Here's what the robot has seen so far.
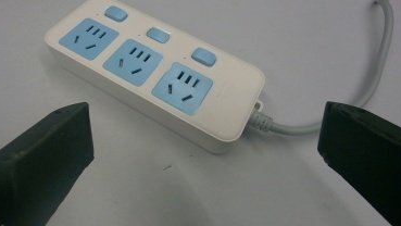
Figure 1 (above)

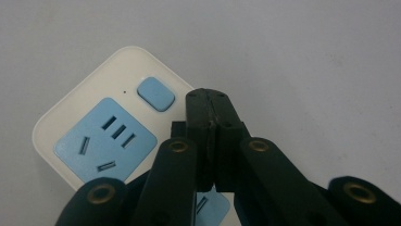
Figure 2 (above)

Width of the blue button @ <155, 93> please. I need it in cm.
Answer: 1.1 cm
